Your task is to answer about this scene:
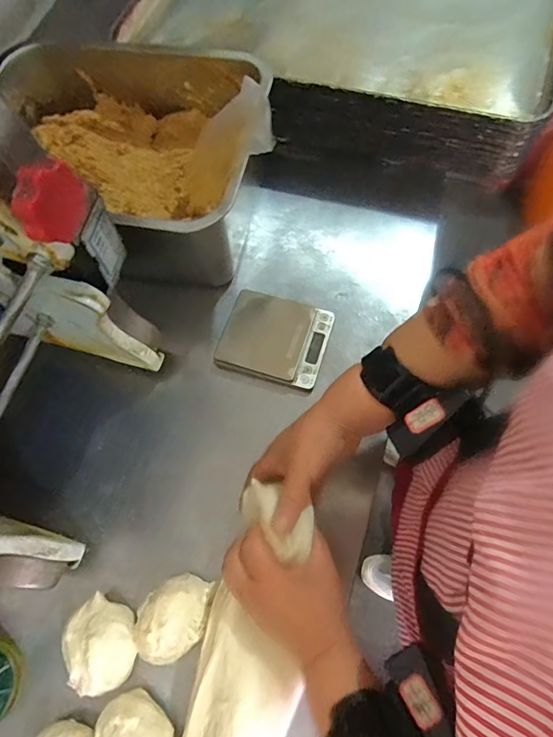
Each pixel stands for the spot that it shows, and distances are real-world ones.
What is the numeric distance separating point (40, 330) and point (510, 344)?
16.65 inches

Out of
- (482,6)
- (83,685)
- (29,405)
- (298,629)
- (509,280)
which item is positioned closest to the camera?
(509,280)

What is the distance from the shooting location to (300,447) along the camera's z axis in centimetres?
38.2

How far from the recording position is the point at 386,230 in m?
0.603

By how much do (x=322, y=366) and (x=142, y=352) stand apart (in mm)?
207

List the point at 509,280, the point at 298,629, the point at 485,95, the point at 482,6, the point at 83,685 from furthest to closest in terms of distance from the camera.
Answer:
the point at 482,6, the point at 485,95, the point at 83,685, the point at 298,629, the point at 509,280

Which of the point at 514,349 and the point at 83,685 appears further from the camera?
the point at 83,685

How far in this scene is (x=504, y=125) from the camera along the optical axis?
0.526 meters

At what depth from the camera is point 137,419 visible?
51.5 cm

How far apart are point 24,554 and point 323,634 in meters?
0.272

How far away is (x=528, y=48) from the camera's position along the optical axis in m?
0.588

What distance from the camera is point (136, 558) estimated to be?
18.75 inches

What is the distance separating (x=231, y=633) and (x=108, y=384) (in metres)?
0.303

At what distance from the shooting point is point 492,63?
58.5 centimetres

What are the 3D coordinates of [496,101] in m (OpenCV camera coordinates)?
(0.279, -0.339, 0.557)

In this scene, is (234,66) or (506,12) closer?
(234,66)

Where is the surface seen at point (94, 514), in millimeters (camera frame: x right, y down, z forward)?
(-205, 165, 493)

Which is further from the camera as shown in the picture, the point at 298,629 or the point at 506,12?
the point at 506,12

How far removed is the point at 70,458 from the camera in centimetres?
50.9

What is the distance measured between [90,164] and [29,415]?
1.041ft

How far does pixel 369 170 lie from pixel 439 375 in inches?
17.04

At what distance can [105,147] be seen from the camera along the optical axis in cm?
57.7

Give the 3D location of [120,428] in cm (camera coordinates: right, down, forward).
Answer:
(-18.3, 7.0, 51.4)
